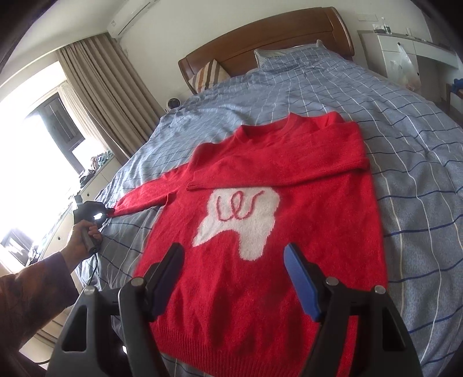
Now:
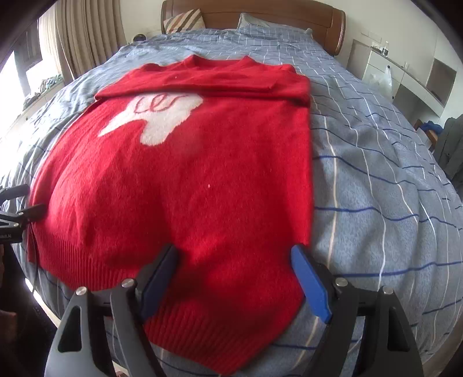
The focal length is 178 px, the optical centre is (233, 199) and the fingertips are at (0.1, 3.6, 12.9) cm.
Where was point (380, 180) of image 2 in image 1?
[439, 229]
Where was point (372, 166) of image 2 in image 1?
[431, 217]
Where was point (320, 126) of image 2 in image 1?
[384, 194]
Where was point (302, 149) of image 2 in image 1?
[375, 231]
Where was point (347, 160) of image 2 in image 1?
[411, 228]
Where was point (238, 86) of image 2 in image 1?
[304, 171]
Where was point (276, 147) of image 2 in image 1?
[353, 236]
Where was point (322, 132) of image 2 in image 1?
[387, 201]
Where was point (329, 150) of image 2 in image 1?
[395, 223]
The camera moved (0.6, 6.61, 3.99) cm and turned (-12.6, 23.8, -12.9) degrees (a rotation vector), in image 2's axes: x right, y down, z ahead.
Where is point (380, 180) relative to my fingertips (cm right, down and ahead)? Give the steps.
Match in image 1: (439, 229)
Lens distortion: too large to triangulate
Estimated depth: about 13.9 cm
Right of the camera: about 15.5 cm
Down from the camera: about -2.0 cm
Offset = (right, down, depth) - fingertips = (15.5, -2.0, 13.9) - (0.1, 3.6, 12.9) = (15.4, -5.6, 1.0) cm
If I closed now, would that point be between the fingertips? no
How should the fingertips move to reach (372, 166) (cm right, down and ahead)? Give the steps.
Match in image 1: (431, 217)
Lens distortion: too large to triangulate
Estimated depth: about 14.9 cm
Right of the camera: about 15.3 cm
Down from the camera: about -3.7 cm
Offset = (right, down, depth) - fingertips = (15.3, -3.7, 14.9) - (0.1, 3.6, 12.9) = (15.2, -7.3, 2.0) cm
If I closed now, would that point be between the fingertips? no
